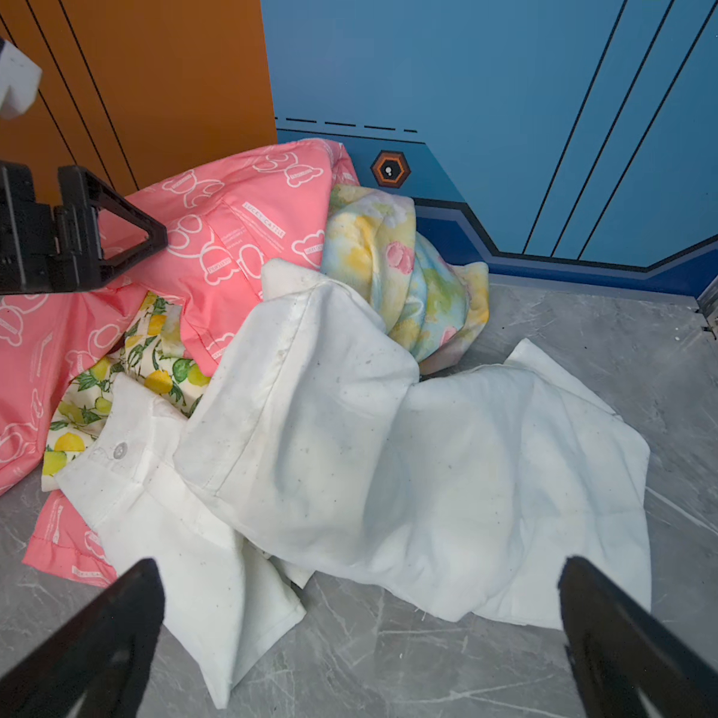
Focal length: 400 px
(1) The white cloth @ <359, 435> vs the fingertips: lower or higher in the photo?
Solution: Higher
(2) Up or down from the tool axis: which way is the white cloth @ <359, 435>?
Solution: Down
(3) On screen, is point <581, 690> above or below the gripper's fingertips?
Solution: Below
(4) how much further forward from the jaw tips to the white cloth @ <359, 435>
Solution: Around 4.7 inches
